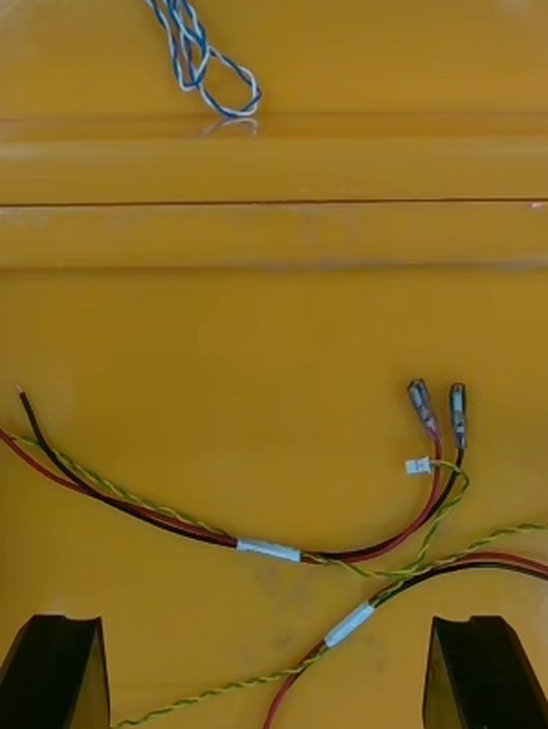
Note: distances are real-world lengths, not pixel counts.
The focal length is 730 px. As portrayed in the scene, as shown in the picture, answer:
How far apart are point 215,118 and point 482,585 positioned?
194mm

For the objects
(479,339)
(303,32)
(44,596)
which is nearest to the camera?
(303,32)

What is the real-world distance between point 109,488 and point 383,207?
0.500ft

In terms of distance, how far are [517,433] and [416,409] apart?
0.038 metres

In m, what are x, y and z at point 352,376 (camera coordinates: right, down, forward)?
(0.027, 0.004, 0.250)

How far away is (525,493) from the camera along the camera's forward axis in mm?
265

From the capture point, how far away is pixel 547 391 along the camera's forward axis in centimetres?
25.2

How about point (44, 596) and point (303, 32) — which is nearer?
point (303, 32)

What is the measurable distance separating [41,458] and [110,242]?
0.388ft

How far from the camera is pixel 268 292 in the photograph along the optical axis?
0.790ft

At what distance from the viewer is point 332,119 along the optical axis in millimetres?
213

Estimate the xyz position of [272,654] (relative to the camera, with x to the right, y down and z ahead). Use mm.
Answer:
(-1, 111, 291)

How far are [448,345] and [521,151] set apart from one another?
91 millimetres

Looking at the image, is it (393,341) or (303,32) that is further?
(393,341)

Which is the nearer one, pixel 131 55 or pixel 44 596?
pixel 131 55

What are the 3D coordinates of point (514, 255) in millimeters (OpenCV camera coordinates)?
(59, -27, 176)

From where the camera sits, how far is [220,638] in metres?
0.288

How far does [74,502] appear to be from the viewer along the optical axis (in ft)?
0.884

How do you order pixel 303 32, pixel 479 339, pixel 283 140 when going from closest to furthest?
pixel 283 140
pixel 303 32
pixel 479 339

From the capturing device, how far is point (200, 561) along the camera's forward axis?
277 millimetres

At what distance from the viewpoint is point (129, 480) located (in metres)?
0.266

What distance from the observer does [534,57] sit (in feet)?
0.708

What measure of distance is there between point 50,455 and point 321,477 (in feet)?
0.319
